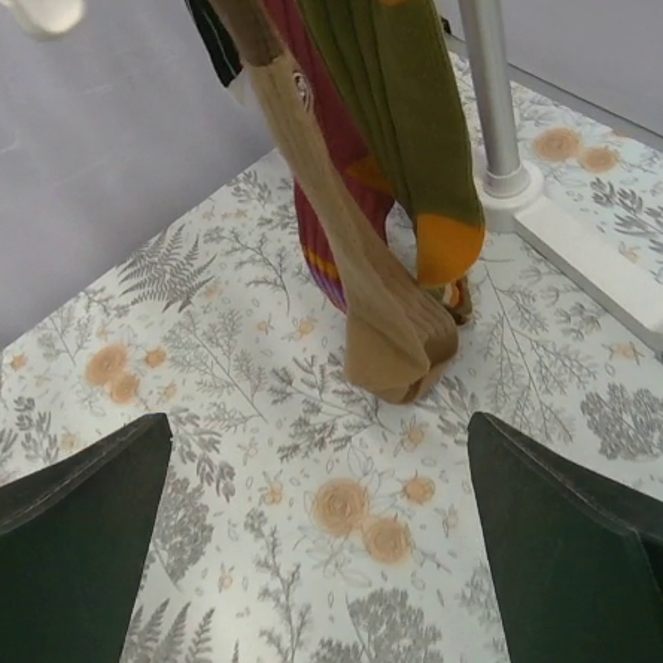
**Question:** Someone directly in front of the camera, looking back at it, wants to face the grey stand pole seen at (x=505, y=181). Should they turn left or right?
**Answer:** Left.

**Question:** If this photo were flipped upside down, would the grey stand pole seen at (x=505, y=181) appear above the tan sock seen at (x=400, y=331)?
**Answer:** No.

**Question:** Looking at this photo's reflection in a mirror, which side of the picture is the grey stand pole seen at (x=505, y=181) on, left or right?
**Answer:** Left.

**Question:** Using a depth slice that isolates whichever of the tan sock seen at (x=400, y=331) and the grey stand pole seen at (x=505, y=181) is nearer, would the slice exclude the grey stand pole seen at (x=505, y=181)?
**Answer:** Yes.

